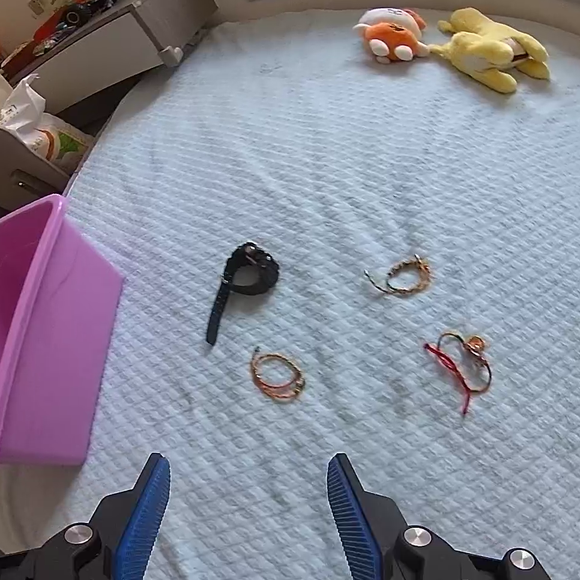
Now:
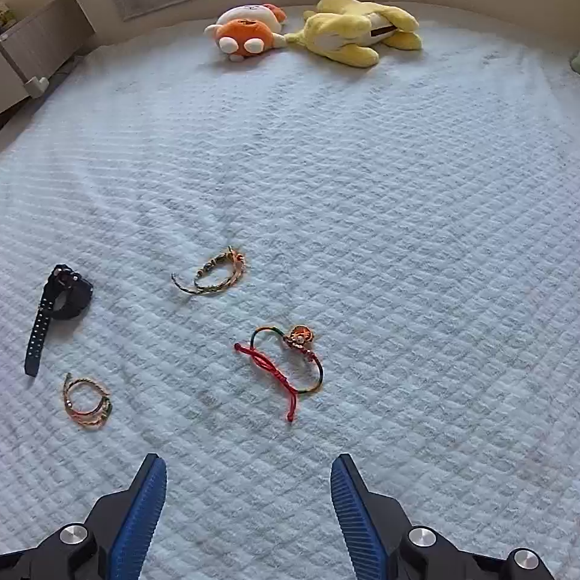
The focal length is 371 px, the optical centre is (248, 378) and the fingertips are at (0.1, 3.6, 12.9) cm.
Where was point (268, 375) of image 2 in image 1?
[449, 373]
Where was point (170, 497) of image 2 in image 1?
[359, 469]
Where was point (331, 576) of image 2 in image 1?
[476, 543]
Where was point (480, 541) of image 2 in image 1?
[578, 527]
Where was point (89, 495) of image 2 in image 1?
[274, 462]
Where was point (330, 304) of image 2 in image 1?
[496, 320]
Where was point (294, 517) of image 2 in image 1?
[457, 492]
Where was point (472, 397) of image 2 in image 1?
out of view
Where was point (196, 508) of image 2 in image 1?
[380, 479]
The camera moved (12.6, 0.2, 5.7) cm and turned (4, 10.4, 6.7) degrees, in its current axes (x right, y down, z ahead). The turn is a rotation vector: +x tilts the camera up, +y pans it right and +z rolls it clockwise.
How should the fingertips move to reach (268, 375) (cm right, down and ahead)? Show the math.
In image 1: (449, 373)
Lens distortion: too large to triangulate
Depth ~ 32.1 cm
Right of the camera = (x - centre x) * depth / focal length = (268 - 248) * 32.1 / 371 = 1.7 cm
Down from the camera = (y - centre y) * depth / focal length = (375 - 378) * 32.1 / 371 = -0.3 cm
From the fingertips = (right, down, depth) - fingertips = (1.7, -0.3, 32.1) - (0.1, 3.6, 12.9) = (1.6, -3.9, 19.2) cm
Between the fingers? no
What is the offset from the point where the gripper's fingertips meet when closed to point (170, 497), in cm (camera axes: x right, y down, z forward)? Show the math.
In image 1: (359, 469)
Lens distortion: too large to triangulate
Depth ~ 31.1 cm
Right of the camera ~ -6.9 cm
Down from the camera ~ 10.5 cm
From the fingertips = (right, down, depth) - fingertips = (-6.9, 10.5, 31.1) - (0.1, 3.6, 12.9) = (-7.0, 6.9, 18.2) cm
Between the fingers? no
